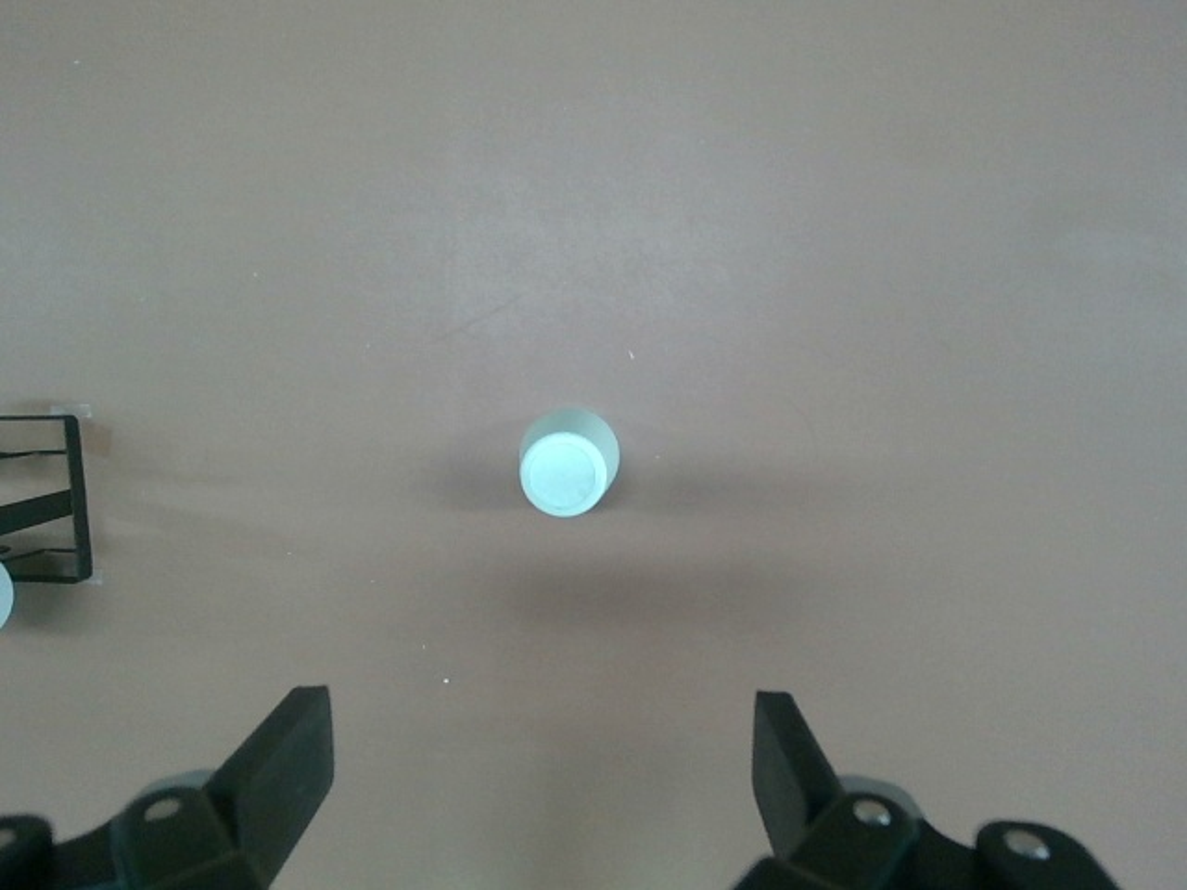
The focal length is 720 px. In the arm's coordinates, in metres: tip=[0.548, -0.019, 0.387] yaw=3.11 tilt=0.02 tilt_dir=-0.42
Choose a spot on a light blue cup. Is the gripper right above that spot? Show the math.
Light blue cup: at (570, 445)
Where the gripper would land: (585, 488)
Offset right in the image: about -0.009 m
Offset up in the image: about 0.029 m
Image right, in the arm's axes = (cos(yaw), sin(yaw)) = (cos(3.11), sin(3.11)) = (-1.000, 0.032)
Image up, in the arm's axes = (-sin(yaw), cos(yaw)) = (-0.032, -1.000)
Move = offset right * image right + offset up * image up = -0.009 * (-1.000, 0.032) + 0.029 * (-0.032, -1.000) = (0.008, -0.029) m
New position = tip + move = (0.548, -0.019) + (0.008, -0.029) = (0.556, -0.048) m
Distance to move = sqrt(0.008^2 + (-0.029)^2) = 0.030 m
Lined up (within 0.02 m)? 0.030 >= 0.02, so no
